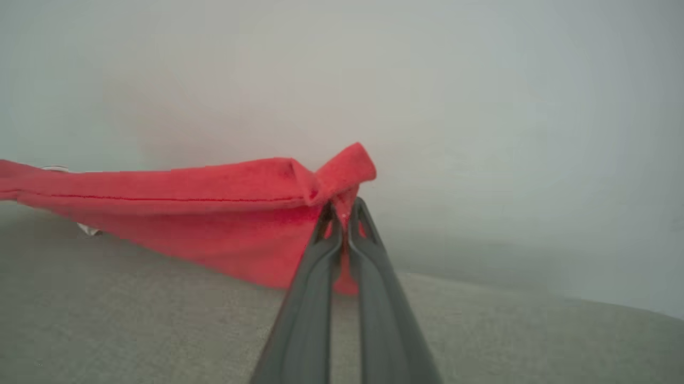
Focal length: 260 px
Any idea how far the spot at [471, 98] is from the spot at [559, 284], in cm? 35.6 cm
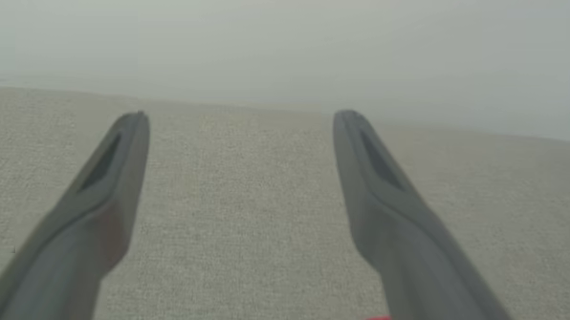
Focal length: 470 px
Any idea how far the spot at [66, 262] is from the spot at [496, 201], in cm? 40.9 cm
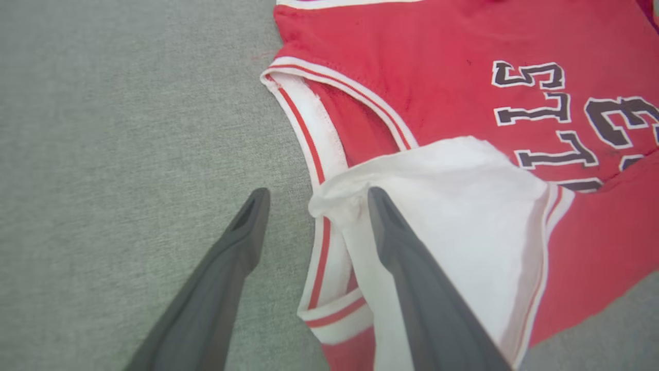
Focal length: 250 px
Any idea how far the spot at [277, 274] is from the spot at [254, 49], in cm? 15.5 cm
